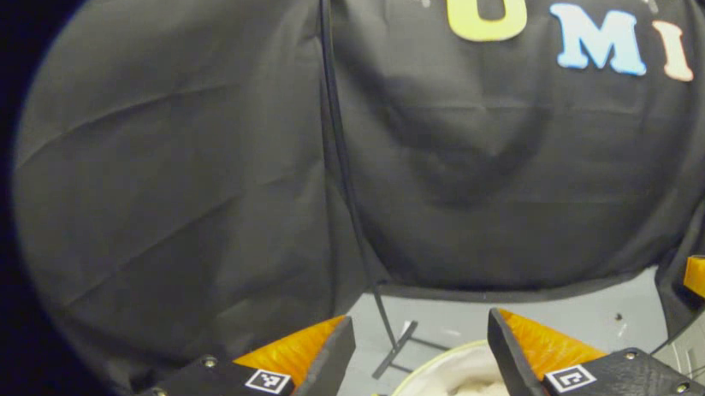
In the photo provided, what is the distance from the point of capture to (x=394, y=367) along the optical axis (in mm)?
754

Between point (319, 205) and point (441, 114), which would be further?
point (319, 205)

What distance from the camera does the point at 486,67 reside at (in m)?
0.70

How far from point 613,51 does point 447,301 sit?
1211mm

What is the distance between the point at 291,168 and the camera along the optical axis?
2.908ft

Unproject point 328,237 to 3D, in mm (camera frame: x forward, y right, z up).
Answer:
(995, -93, -163)

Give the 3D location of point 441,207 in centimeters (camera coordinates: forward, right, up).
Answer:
(86.5, 29.0, -3.7)

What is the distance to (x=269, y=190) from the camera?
2.739ft

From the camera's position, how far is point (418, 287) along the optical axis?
1.00 meters

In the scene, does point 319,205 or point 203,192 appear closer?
point 203,192

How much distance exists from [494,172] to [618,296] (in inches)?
31.91

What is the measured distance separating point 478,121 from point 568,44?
46.8 cm

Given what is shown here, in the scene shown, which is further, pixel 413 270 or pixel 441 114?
pixel 413 270

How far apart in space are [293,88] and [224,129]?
294 millimetres

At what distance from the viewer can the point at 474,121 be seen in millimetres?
754

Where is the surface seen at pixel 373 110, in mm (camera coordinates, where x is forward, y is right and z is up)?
(873, 61, 331)

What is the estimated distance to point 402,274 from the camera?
1010mm

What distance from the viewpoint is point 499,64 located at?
68.1 cm

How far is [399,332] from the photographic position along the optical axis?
0.87 m

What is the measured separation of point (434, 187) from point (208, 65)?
834 mm

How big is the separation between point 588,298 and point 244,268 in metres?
1.24
